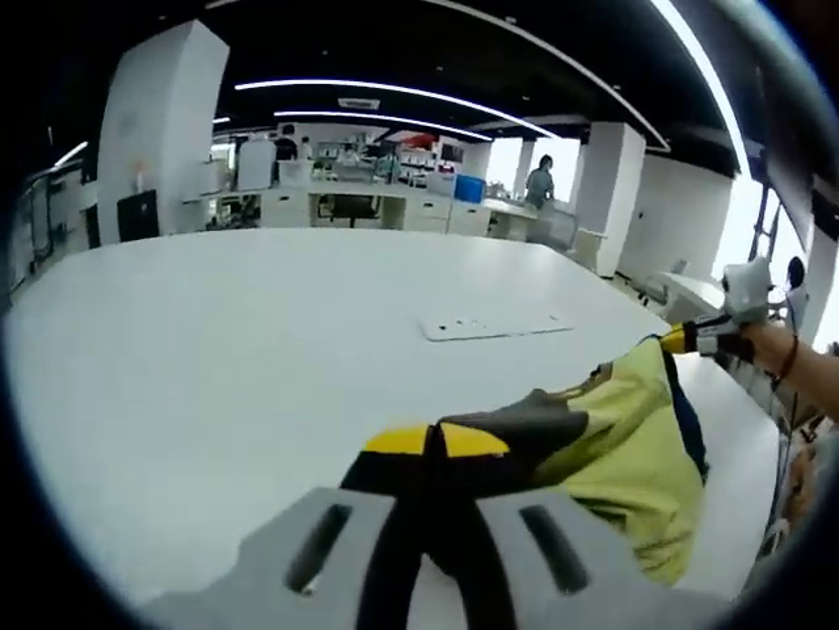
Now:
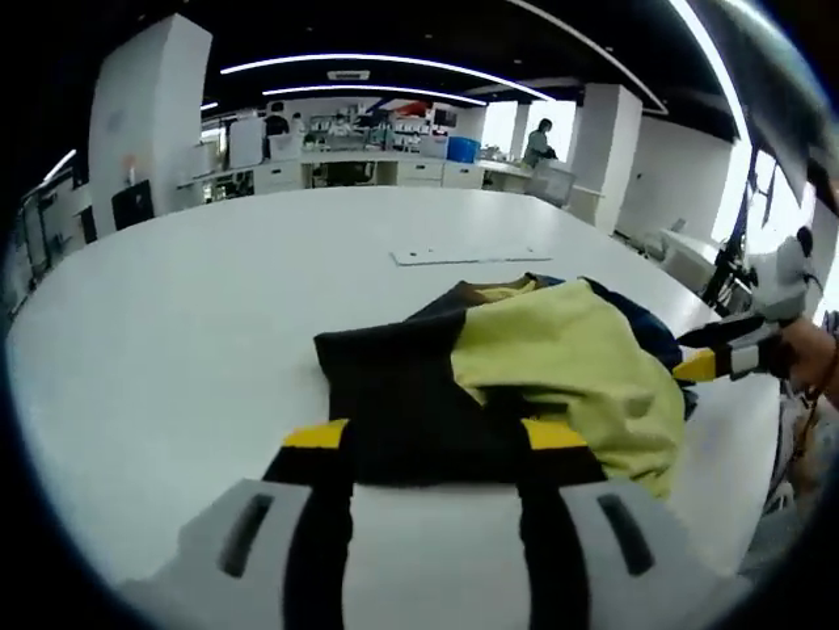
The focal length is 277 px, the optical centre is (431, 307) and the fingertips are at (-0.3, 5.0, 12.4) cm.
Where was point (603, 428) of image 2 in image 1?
[645, 533]
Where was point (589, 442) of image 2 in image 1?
[633, 546]
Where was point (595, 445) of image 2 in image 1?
[638, 548]
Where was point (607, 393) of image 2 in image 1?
[659, 508]
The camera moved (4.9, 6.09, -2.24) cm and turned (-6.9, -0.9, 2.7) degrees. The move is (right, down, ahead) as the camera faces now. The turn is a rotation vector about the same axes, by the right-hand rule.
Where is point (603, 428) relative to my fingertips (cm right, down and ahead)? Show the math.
Match in image 1: (645, 533)
Lens distortion: too large to triangulate
Depth ≈ 14.1 cm
Right of the camera ≈ 11.2 cm
Down from the camera ≈ 7.8 cm
Offset = (right, down, depth) - fingertips = (11.2, 7.8, 14.1) - (-0.3, 5.0, 12.4) = (11.5, 2.8, 1.7) cm
Between the fingers? no
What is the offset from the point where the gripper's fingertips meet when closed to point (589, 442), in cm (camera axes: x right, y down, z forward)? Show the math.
Match in image 1: (633, 546)
Lens distortion: too large to triangulate
Depth ≈ 14.0 cm
Right of the camera ≈ 10.1 cm
Down from the camera ≈ 8.6 cm
Offset = (right, down, depth) - fingertips = (10.1, 8.6, 14.0) - (-0.3, 5.0, 12.4) = (10.4, 3.6, 1.6) cm
Between the fingers? no
